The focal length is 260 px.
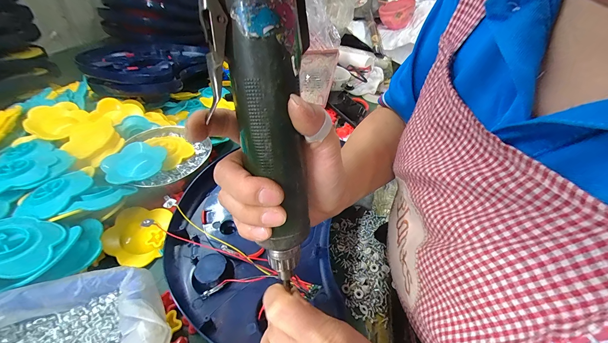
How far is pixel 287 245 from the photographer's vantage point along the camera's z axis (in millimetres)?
175

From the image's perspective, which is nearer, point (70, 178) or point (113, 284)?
point (113, 284)

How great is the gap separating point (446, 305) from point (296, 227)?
108mm

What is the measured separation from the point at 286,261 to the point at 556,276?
146 millimetres

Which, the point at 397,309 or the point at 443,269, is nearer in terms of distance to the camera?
the point at 443,269

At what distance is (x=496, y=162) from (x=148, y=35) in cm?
81.3

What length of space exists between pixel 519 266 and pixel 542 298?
0.048 ft

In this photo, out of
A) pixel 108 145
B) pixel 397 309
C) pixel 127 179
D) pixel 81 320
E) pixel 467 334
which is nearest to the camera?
pixel 467 334

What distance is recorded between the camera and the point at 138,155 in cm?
36.3

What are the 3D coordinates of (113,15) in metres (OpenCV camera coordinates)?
(-0.491, -0.402, 0.671)

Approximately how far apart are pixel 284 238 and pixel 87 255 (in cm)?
23.8

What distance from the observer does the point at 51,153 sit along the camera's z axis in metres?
0.354

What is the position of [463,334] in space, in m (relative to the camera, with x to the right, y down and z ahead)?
(0.092, 0.094, 0.150)

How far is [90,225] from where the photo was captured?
0.294m

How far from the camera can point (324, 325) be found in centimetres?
15.3

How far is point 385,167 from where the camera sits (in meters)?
0.285

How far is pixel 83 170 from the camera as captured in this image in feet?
1.109

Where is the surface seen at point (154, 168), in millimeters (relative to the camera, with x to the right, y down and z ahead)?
(-201, -4, 350)

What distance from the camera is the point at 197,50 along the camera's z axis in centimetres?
69.6

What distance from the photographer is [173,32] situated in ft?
2.321

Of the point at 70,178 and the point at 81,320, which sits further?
the point at 70,178

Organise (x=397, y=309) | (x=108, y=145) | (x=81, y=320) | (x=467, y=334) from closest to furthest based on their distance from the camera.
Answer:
(x=467, y=334), (x=81, y=320), (x=397, y=309), (x=108, y=145)
